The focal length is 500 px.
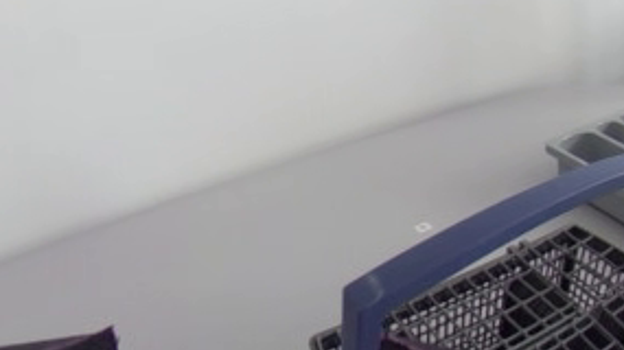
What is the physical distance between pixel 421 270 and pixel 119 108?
0.583 m

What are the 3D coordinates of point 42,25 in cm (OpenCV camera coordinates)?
(-35.3, -20.8, 57.2)

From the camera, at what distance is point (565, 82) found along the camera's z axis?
0.969 meters

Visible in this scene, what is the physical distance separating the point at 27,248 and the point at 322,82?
0.531 metres

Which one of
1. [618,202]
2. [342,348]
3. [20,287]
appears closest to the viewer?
[342,348]

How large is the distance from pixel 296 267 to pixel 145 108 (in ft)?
1.067

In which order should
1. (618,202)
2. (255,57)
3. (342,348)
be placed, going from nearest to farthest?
(342,348) < (618,202) < (255,57)

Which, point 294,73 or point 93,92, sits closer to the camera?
point 93,92

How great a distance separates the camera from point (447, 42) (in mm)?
819

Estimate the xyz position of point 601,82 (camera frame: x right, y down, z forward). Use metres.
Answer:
(0.680, -0.229, 1.014)

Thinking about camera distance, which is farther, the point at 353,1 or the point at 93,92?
the point at 353,1

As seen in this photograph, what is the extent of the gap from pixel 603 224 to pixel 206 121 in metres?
0.553

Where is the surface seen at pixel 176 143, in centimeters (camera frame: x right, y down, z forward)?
(-19.9, -4.8, 71.1)

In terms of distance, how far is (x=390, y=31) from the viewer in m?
0.772

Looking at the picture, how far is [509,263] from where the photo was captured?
310mm

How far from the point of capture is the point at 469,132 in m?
0.768

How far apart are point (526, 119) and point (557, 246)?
1.725 feet

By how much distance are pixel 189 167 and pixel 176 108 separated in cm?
9.6

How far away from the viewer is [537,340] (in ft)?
0.807

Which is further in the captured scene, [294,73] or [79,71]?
[294,73]

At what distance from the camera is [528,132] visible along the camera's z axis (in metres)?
0.739

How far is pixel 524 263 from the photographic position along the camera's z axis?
305 mm

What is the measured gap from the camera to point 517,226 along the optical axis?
190 millimetres
